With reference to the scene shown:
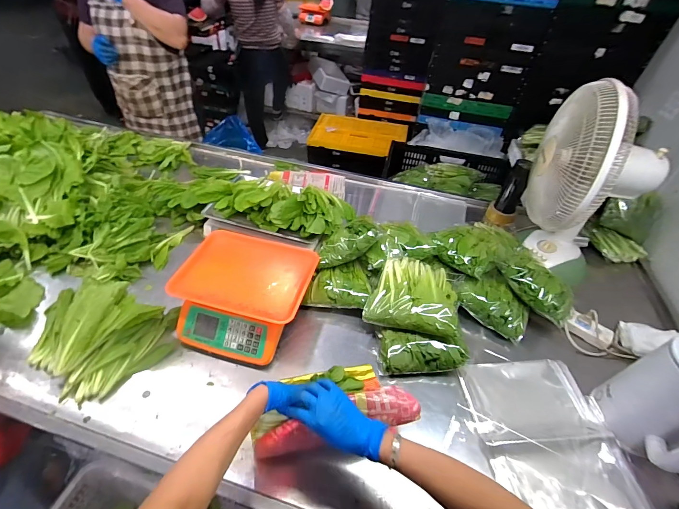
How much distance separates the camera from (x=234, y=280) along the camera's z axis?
0.752m

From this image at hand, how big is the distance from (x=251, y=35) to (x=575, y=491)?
9.218 feet

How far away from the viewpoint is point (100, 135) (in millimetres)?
1310

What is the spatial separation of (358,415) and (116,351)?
526 millimetres

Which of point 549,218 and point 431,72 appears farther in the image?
point 431,72

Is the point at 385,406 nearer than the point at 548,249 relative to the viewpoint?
Yes

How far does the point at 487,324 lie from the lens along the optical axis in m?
0.799

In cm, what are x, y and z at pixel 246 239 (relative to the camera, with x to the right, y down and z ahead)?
(-24.5, -3.9, 85.9)

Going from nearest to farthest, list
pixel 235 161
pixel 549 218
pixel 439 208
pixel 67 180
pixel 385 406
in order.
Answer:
1. pixel 385 406
2. pixel 549 218
3. pixel 67 180
4. pixel 439 208
5. pixel 235 161

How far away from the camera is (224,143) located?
1.449m

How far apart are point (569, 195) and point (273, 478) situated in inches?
32.93

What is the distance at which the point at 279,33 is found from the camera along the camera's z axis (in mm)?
2358

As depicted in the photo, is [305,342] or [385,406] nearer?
[385,406]

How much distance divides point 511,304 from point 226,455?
681 millimetres

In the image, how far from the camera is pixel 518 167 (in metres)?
1.005

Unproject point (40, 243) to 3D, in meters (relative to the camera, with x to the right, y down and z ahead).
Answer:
(-0.809, -0.028, 0.880)

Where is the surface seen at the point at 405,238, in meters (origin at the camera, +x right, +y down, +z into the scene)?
(0.171, -0.040, 0.854)

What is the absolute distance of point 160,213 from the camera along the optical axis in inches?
40.71

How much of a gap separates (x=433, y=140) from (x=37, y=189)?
141.9cm

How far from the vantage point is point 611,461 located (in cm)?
59.3

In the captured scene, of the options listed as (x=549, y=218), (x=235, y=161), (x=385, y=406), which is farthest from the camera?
(x=235, y=161)

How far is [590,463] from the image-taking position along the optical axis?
23.34 inches

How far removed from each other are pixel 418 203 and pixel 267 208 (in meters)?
0.559
